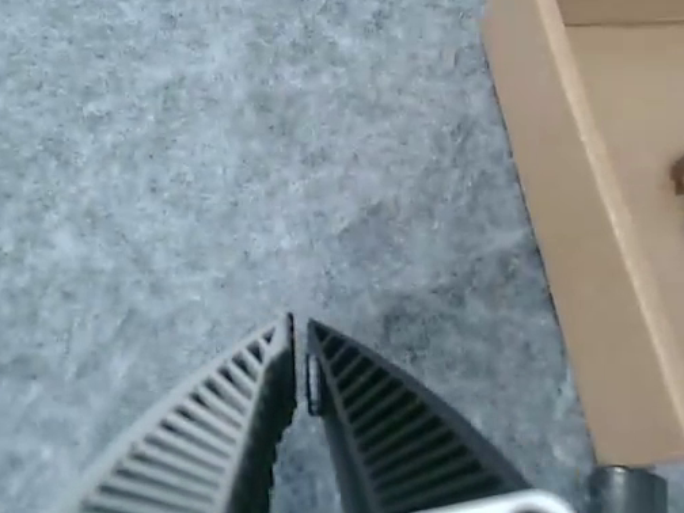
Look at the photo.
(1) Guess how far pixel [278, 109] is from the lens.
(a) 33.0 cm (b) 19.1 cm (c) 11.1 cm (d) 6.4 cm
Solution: b
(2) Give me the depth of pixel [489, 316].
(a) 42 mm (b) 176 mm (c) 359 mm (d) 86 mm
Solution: b
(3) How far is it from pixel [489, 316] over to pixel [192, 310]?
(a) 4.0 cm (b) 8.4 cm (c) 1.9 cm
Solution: b
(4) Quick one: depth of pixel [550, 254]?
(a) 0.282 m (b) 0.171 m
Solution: b
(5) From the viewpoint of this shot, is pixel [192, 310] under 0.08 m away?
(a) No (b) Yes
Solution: a
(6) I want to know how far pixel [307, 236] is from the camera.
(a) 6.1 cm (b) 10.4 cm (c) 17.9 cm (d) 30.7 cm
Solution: c
